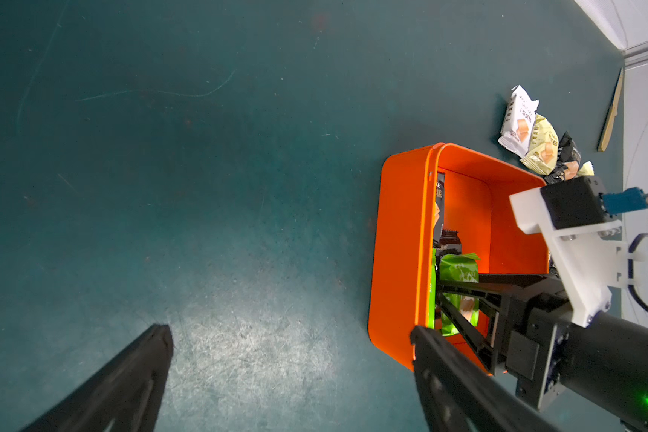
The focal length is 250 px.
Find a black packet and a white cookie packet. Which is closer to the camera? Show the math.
Black packet: pixel (565, 170), depth ~ 37.3 cm
White cookie packet: pixel (520, 117), depth ~ 33.2 cm
Comparison: 33.2 < 37.3
Closer: white cookie packet
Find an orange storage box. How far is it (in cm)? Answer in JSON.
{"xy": [480, 184], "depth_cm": 30.9}
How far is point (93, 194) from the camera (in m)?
0.160
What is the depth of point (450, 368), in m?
0.076
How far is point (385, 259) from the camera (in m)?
0.229
